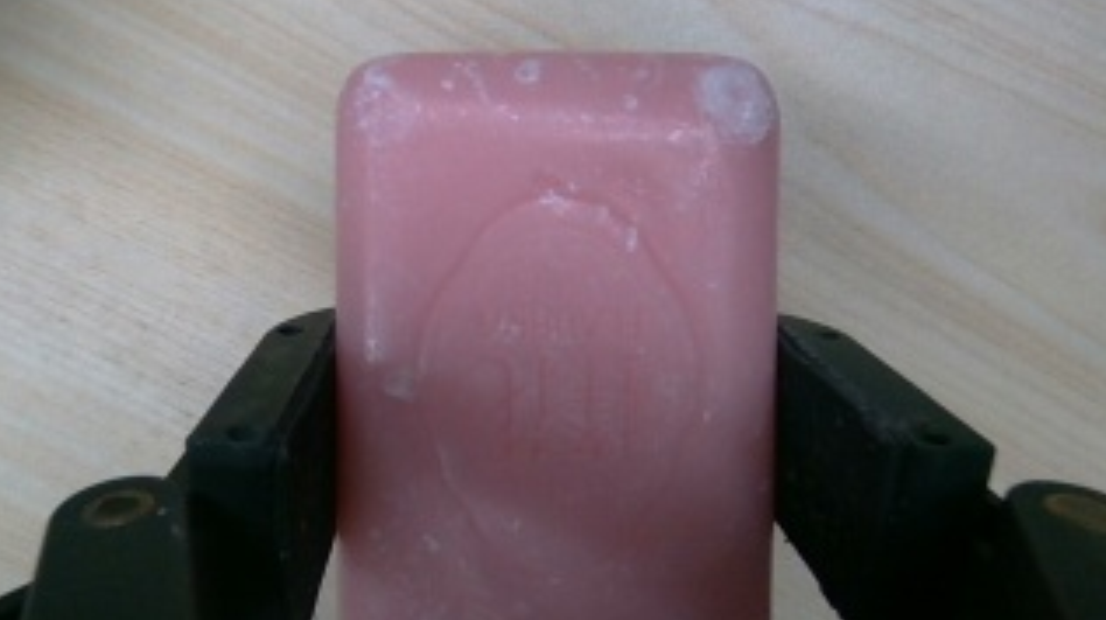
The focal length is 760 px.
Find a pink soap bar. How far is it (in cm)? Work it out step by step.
Location: (558, 176)
Opposite edges: (341, 373), (771, 373)
Size in the image = 771 - 341 = 430 px
True size: about 4.9 cm
Distance from the camera = focal length * true size / size in the image = 760 * 4.9 / 430 = 8.7 cm
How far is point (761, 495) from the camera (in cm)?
8.7
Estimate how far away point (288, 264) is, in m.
0.148
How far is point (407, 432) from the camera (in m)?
0.085
